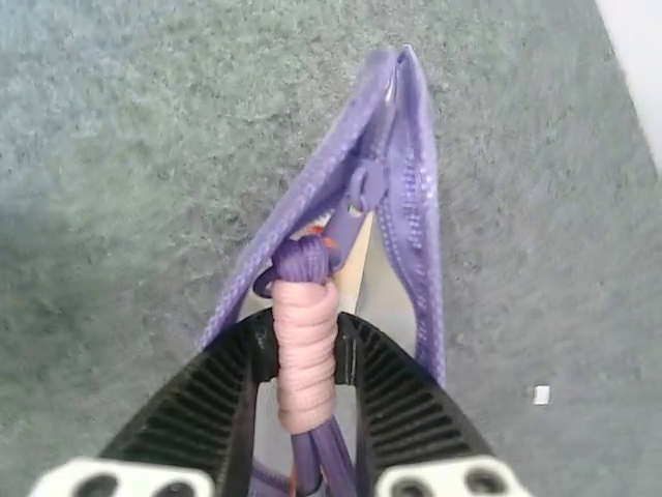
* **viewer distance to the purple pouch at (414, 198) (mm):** 111
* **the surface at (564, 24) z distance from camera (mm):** 397
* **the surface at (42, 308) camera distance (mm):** 255
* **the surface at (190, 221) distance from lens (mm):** 269
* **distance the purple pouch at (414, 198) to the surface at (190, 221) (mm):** 187
